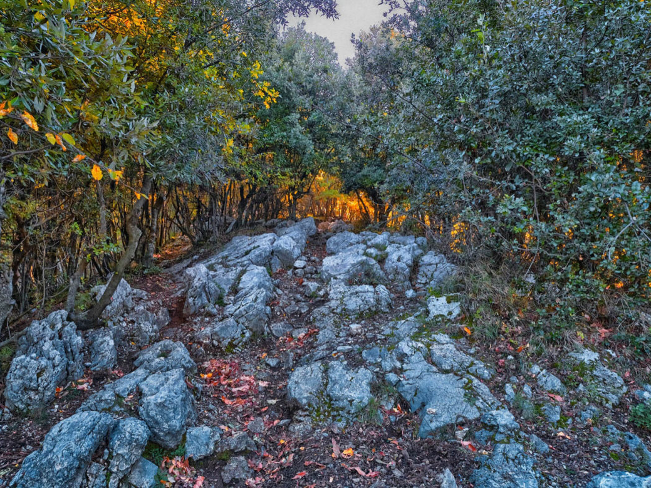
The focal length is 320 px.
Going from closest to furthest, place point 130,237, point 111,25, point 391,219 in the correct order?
1. point 111,25
2. point 130,237
3. point 391,219

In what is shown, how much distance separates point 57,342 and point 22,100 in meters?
3.63

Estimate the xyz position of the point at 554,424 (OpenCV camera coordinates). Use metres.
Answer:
(2.81, 2.21, 3.76)

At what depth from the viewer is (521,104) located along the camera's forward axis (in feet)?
16.9

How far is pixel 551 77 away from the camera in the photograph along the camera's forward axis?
489cm

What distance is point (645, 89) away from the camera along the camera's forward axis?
4214 millimetres

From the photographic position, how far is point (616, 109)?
4.40 m

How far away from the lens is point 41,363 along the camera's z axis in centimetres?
422

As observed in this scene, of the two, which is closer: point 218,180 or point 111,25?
point 111,25

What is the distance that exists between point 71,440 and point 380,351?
396cm

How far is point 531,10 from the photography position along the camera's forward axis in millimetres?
4940

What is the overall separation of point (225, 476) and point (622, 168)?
673cm

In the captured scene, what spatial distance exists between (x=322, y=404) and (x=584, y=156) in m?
5.28

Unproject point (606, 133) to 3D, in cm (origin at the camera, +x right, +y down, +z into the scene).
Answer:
(388, -151, 421)

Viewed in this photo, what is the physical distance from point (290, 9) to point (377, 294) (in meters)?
6.96

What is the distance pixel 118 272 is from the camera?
5.63 meters

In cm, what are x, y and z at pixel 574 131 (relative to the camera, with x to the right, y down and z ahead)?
(353, -159, 434)

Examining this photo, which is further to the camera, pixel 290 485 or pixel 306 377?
pixel 306 377

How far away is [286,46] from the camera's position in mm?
13551

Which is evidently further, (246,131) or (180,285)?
(180,285)

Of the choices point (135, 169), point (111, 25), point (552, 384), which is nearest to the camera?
point (552, 384)

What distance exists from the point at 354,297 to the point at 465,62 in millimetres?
4942

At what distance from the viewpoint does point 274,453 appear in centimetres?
388
